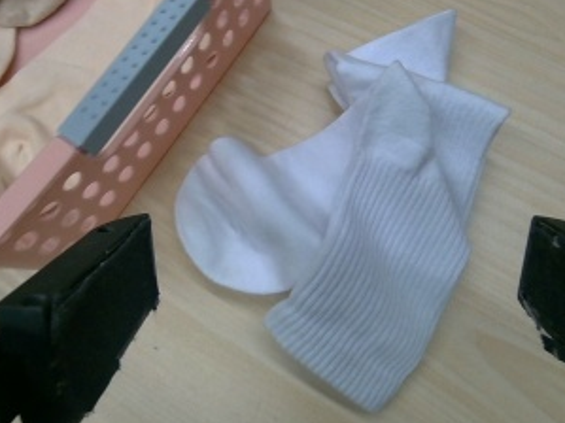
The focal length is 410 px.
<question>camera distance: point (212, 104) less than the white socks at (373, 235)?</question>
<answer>No</answer>
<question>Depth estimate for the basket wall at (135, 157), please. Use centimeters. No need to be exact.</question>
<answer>21 cm</answer>
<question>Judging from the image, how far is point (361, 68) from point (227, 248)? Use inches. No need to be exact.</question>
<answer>4 in</answer>
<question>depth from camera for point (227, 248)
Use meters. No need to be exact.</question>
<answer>0.22 m</answer>
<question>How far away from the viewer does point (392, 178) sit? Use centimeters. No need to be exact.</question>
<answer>18 cm</answer>
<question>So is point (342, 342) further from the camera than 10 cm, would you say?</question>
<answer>Yes</answer>
